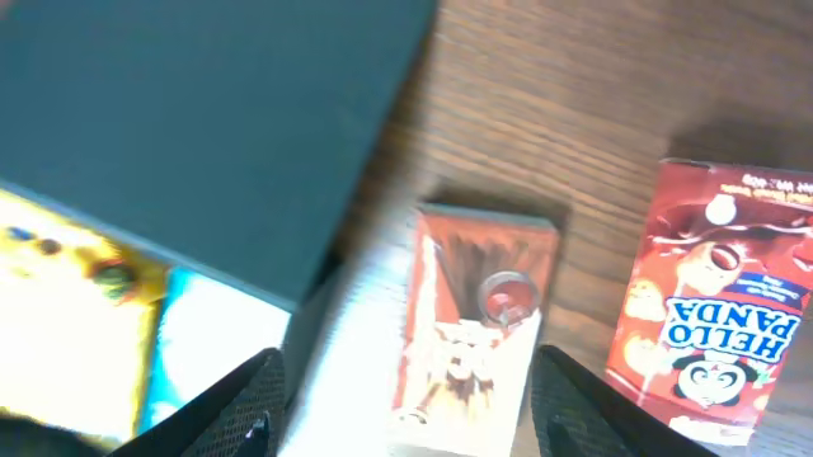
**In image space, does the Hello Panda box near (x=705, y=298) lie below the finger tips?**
no

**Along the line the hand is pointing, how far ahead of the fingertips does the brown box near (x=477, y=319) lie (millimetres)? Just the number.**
117

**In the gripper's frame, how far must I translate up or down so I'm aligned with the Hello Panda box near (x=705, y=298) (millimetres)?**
down: 41

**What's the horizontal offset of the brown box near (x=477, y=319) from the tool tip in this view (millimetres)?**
right: 41

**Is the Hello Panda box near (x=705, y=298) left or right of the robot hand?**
right

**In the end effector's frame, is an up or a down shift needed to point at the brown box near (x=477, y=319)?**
down

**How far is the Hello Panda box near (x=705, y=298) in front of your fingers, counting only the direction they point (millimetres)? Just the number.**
92

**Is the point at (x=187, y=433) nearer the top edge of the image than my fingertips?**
no

